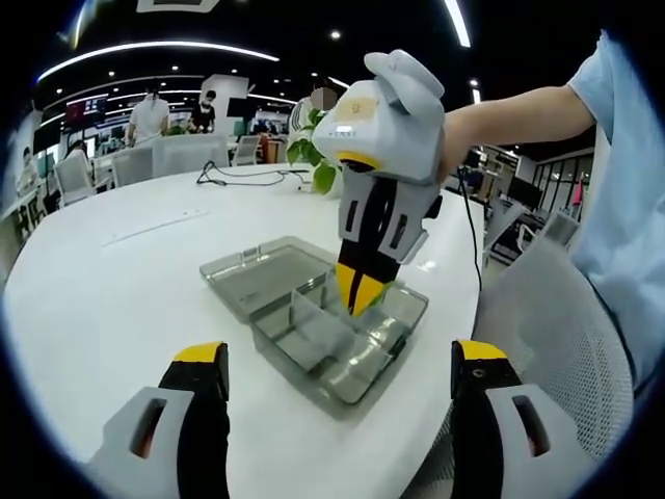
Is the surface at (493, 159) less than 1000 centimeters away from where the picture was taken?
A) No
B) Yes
B

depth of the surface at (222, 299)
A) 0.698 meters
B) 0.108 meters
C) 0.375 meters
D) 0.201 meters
D

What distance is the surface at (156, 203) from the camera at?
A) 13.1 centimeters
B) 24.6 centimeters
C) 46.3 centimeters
C

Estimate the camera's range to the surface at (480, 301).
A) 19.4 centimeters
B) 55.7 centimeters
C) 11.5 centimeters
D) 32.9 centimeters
D

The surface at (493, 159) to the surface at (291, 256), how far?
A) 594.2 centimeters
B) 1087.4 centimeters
A

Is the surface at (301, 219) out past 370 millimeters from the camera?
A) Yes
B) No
A

